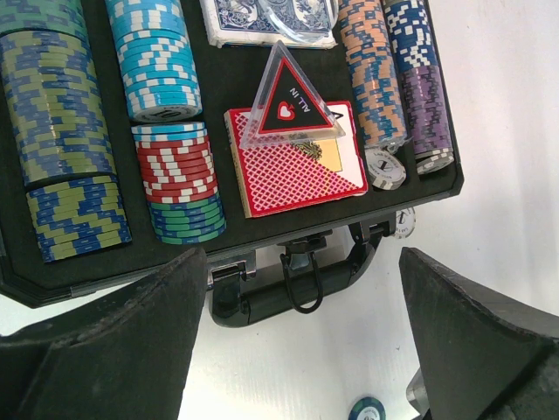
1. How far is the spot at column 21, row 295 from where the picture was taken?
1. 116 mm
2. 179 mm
2
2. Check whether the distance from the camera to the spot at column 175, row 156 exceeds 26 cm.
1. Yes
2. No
2
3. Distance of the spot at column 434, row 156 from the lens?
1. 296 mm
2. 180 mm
1
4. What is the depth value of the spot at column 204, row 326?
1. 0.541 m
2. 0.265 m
2
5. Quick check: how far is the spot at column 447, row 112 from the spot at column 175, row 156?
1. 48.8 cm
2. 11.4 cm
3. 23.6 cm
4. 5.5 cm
3
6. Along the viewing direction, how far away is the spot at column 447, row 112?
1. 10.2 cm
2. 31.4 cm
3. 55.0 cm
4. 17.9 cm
2
